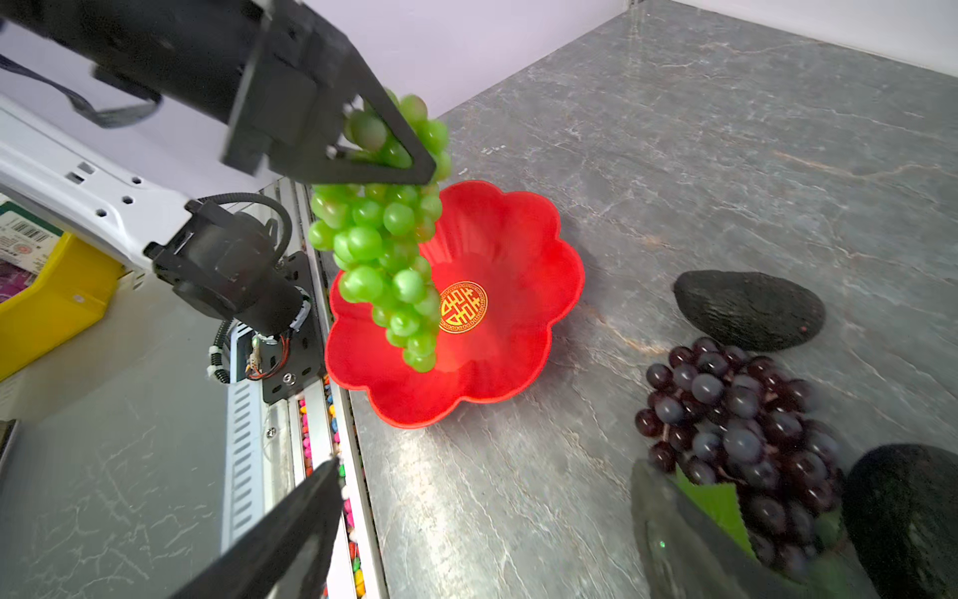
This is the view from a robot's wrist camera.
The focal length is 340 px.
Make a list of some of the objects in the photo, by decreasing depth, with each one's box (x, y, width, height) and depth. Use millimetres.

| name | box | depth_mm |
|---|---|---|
| red flower-shaped bowl | [326, 181, 259, 247] | 370 |
| black avocado | [673, 271, 153, 80] | 238 |
| dark purple grape bunch | [635, 337, 209, 243] | 216 |

